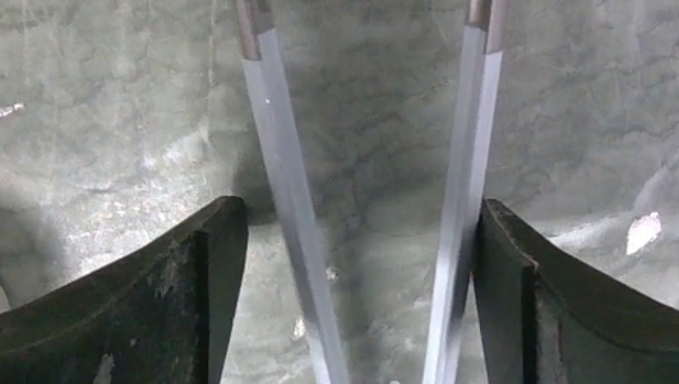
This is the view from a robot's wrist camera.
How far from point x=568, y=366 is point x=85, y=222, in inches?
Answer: roughly 4.7 inches
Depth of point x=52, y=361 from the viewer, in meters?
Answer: roughly 0.068 meters
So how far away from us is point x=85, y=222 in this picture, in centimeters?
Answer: roughly 15.9 centimeters
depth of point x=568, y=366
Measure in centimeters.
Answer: roughly 7.7 centimeters
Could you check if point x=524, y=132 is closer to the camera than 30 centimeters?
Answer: yes
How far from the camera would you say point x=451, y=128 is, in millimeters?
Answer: roughly 145 millimeters
